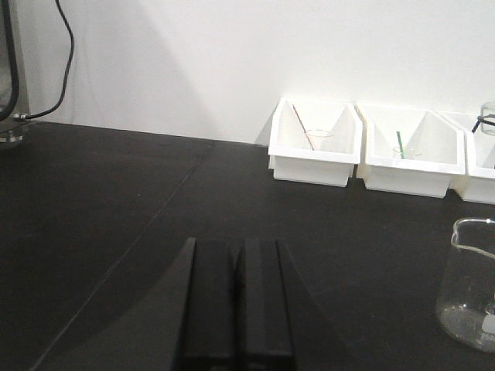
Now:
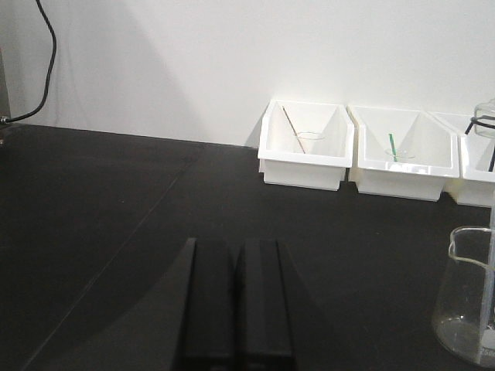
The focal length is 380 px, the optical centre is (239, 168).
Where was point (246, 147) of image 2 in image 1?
[256, 144]
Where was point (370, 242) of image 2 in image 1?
[377, 235]
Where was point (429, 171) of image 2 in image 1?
[436, 168]
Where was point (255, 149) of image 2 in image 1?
[265, 146]
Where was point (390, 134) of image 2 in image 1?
[397, 132]
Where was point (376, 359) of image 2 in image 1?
[381, 342]
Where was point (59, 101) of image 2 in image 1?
[76, 99]
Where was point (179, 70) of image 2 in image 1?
[192, 69]
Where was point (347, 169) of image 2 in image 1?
[355, 166]
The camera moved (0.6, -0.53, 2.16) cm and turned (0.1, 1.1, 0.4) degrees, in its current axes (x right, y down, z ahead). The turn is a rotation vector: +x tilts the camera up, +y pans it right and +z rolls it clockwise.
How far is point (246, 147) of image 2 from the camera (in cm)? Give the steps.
Match in image 1: (256, 144)
Lens distortion: small
With the camera's turn undone = (256, 144) rotated by (-0.1, -1.1, -0.4) degrees = (249, 145)
Shift in x = 249 - 246 = 3 px, too small to triangulate
Depth by eye ≈ 85.3 cm
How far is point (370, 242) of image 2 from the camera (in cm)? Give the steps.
Match in image 1: (377, 235)
Lens distortion: small
With the camera's turn undone = (377, 235) rotated by (-0.1, -1.1, -0.4) degrees = (369, 234)
Shift in y = 234 - 242 = -8 px, too small to triangulate
Depth by eye ≈ 50.7 cm
